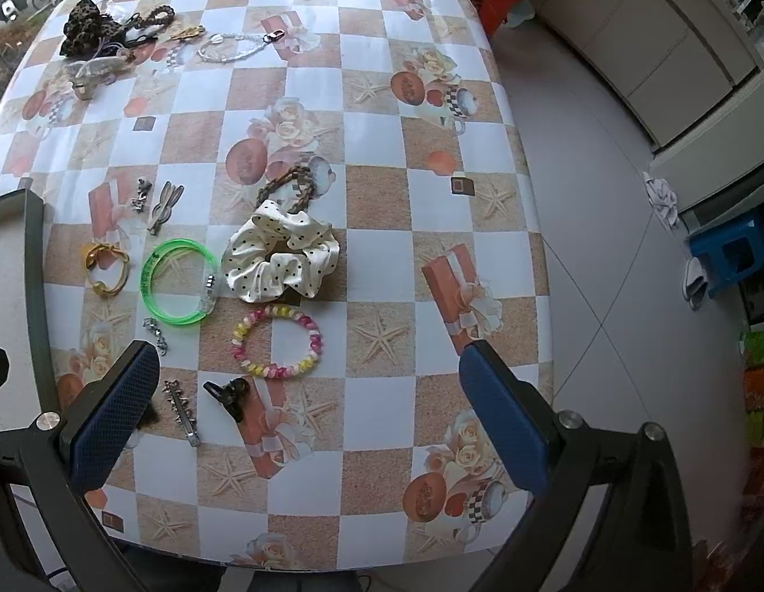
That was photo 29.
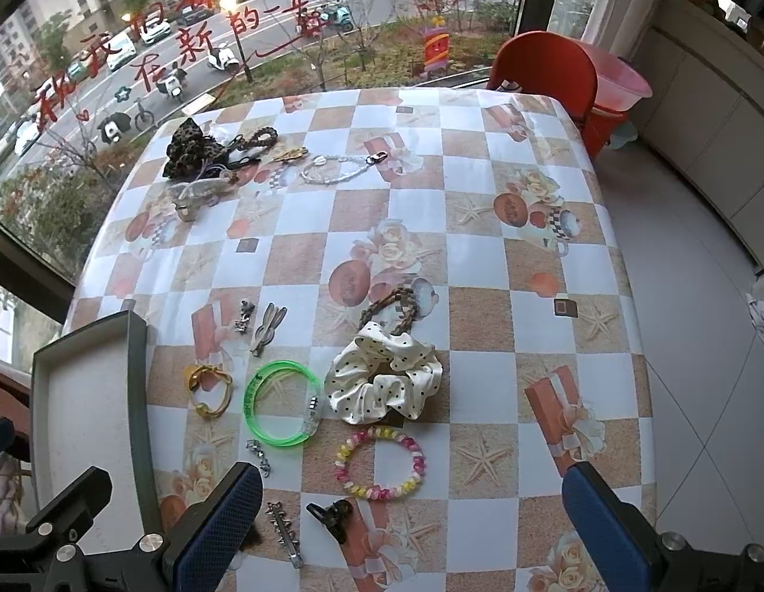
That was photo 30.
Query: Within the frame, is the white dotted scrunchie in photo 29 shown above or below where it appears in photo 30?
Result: Above.
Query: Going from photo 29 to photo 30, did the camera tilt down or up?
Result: Up.
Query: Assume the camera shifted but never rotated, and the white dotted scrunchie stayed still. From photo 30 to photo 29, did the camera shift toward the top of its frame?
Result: No.
